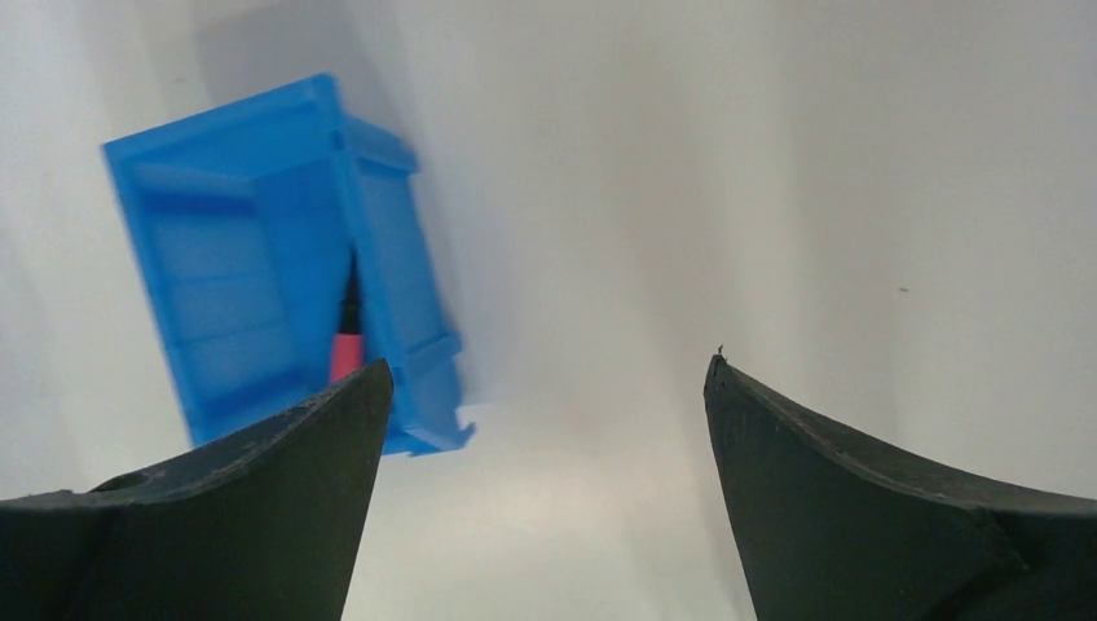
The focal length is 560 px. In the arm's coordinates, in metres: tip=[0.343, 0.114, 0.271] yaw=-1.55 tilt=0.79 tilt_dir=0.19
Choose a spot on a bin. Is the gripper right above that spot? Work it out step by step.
Bin: at (220, 259)
Going straight down, the gripper lands at: (612, 293)
Error right in the picture ≈ -0.267 m
Error up in the picture ≈ 0.026 m
Picture right, in the arm's axes = (cos(yaw), sin(yaw)) = (cos(-1.55), sin(-1.55)) = (0.021, -1.000)
Picture up, in the arm's axes = (-sin(yaw), cos(yaw)) = (1.000, 0.021)
Move = error right · picture right + error up · picture up = -0.267 · (0.021, -1.000) + 0.026 · (1.000, 0.021) = (0.020, 0.268) m
New position = tip + move = (0.343, 0.114) + (0.020, 0.268) = (0.363, 0.382) m
Length of the move = √(0.020² + 0.268²) = 0.269 m
Lined up (within 0.02 m)? 0.269 ≥ 0.02, so no
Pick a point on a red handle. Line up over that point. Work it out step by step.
Red handle: at (346, 347)
Going straight down, the gripper lands at: (612, 293)
Error right in the picture ≈ -0.197 m
Error up in the picture ≈ -0.041 m
Picture right, in the arm's axes = (cos(yaw), sin(yaw)) = (cos(-1.55), sin(-1.55)) = (0.021, -1.000)
Picture up, in the arm's axes = (-sin(yaw), cos(yaw)) = (1.000, 0.021)
Move = error right · picture right + error up · picture up = -0.197 · (0.021, -1.000) + (-0.041) · (1.000, 0.021) = (-0.045, 0.196) m
New position = tip + move = (0.343, 0.114) + (-0.045, 0.196) = (0.298, 0.310) m
Length of the move = √((-0.045)² + 0.196²) = 0.201 m
Already lined up (within 0.02 m)? 0.201 ≥ 0.02, so no
